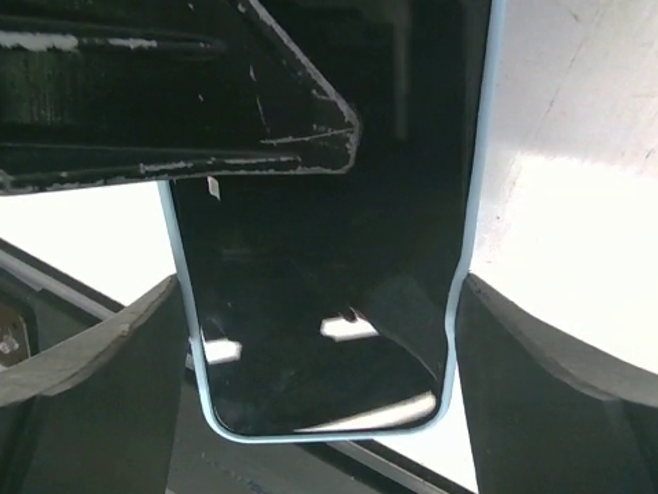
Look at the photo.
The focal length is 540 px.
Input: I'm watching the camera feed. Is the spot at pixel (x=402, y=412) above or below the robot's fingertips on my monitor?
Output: Below
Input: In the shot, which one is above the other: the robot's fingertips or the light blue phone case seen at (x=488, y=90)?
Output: The light blue phone case seen at (x=488, y=90)
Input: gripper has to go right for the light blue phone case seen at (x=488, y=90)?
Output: Yes
